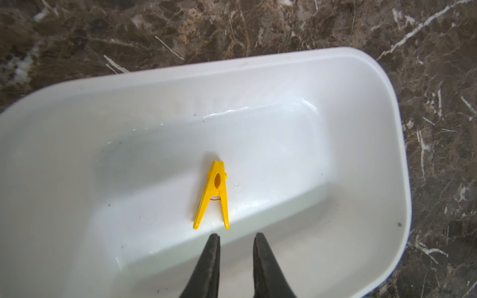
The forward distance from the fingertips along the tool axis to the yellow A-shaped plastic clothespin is 48 millimeters.
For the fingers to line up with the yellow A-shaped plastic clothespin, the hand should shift 18 millimeters to the left.
